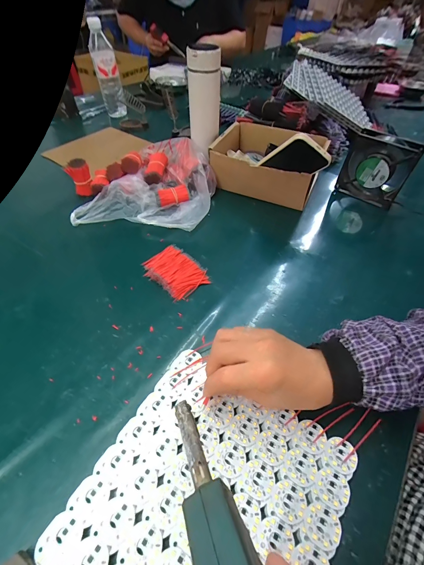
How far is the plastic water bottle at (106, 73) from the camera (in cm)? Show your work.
Opposite edges: (92, 16), (118, 118)
Physical size ≈ 30.3 cm
Size in pixels = √((118 - 92)² + (118 - 16)²) = 105 px
Focal length ≈ 270 px
Distance from the camera = focal length × physical size / size in pixels = 270 × 30.3 / 105 = 77.9 cm
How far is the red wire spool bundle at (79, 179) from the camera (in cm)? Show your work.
Opposite edges: (71, 159), (90, 195)
Physical size ≈ 8.3 cm
Size in pixels = √((90 - 71)² + (195 - 159)²) = 41 px
Distance from the camera = focal length × physical size / size in pixels = 270 × 8.3 / 41 = 54.7 cm
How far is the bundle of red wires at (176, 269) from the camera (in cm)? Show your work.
Opposite edges: (142, 263), (210, 282)
Physical size ≈ 11.5 cm
Size in pixels = √((210 - 142)² + (282 - 263)²) = 71 px
Distance from the camera = focal length × physical size / size in pixels = 270 × 11.5 / 71 = 43.7 cm
